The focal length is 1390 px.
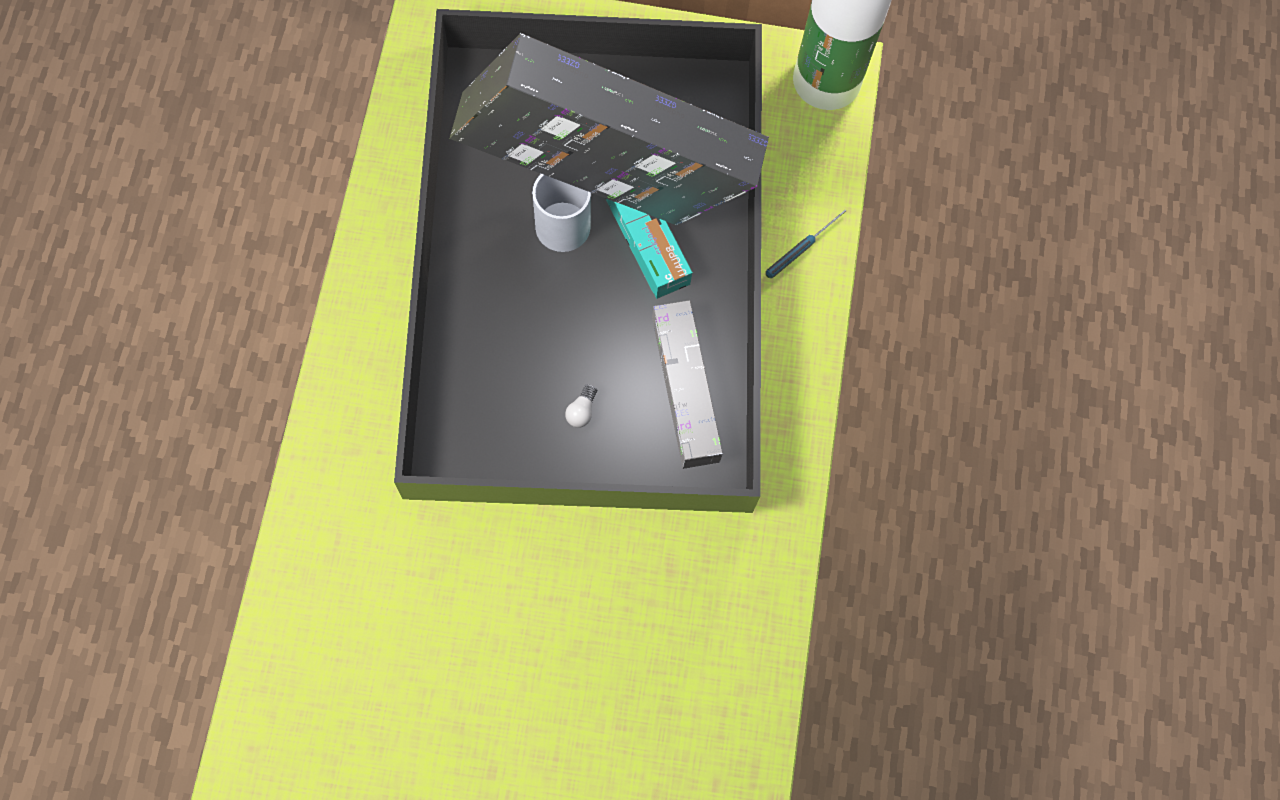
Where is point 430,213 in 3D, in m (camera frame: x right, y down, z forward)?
(-0.251, -0.223, 1.669)

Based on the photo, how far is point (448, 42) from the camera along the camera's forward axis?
5.781 ft

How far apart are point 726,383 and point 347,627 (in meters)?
0.514

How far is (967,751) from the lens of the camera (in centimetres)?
216.0

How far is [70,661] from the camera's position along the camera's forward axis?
2.154 metres

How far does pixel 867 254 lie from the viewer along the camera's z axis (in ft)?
7.943

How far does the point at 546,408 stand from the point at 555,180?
270 mm

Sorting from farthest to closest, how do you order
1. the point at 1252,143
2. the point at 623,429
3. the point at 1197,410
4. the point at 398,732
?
1. the point at 1252,143
2. the point at 1197,410
3. the point at 623,429
4. the point at 398,732

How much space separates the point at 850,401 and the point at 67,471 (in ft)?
4.213

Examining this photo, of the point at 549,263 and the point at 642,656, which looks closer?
the point at 642,656

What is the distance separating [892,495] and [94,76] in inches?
62.08

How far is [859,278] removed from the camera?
2.406 metres

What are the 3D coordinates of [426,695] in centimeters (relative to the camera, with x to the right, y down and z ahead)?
(-23.3, 32.2, 151.9)

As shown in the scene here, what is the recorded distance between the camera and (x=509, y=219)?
5.576 ft

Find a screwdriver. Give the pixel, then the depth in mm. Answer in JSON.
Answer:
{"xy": [796, 251], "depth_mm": 1689}

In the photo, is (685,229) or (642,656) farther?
(685,229)

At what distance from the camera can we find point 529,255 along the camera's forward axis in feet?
5.530

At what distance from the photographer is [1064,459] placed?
91.16 inches
